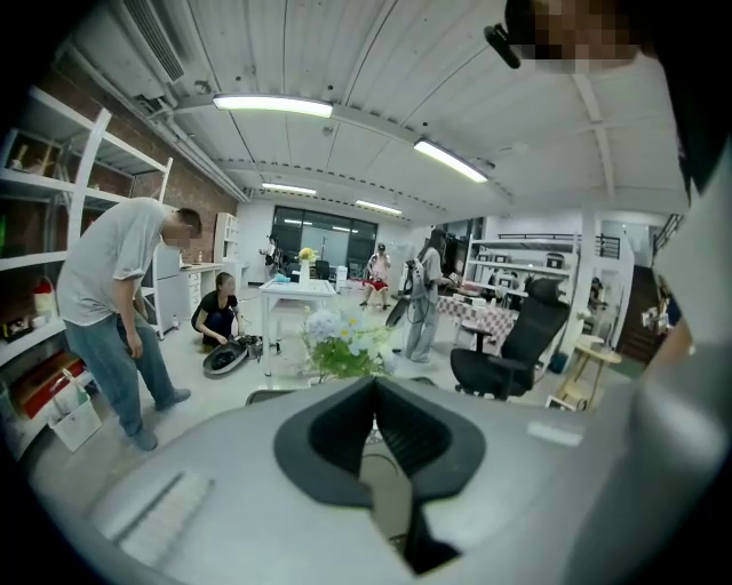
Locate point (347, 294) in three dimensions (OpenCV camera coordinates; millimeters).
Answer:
(-732, 66, 5245)

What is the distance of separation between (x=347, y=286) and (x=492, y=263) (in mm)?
3872

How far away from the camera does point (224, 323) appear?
4.809 ft

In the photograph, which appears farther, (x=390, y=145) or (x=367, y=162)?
(x=367, y=162)

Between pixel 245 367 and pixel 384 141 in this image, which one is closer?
pixel 245 367

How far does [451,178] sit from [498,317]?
258.1 centimetres

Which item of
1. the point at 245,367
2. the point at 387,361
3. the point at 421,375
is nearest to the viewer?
the point at 387,361

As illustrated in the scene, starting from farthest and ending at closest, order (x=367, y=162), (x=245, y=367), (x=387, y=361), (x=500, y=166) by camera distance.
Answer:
(x=367, y=162) → (x=500, y=166) → (x=245, y=367) → (x=387, y=361)

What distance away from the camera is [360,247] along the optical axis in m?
4.918

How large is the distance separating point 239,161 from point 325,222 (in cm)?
257.6

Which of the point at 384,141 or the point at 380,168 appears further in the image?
the point at 380,168

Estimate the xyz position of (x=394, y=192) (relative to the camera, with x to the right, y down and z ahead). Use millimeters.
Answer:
(548, -2382, 3763)

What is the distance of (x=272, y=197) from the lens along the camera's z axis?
405.6cm

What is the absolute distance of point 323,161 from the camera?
2.722m

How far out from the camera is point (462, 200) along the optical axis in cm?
339.4

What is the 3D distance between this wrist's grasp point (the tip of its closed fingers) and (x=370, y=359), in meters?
0.198

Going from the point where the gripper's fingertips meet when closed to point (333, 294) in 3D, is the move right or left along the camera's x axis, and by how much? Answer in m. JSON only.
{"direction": "left", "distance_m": 0.309}

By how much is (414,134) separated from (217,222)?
441.5 cm

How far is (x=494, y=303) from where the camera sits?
1.821 metres

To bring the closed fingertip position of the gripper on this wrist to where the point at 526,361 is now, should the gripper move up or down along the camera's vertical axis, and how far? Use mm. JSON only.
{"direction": "down", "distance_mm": 408}

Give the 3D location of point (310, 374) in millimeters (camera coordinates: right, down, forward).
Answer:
(-560, 763, 1462)

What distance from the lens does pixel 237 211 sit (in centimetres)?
388.7

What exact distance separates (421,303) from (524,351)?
1121 millimetres

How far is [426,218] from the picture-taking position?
471.3 centimetres

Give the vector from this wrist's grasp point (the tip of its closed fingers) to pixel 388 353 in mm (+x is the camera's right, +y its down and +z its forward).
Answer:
(26, 66, 212)

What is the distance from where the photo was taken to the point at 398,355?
2.031m

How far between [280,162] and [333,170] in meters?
1.080
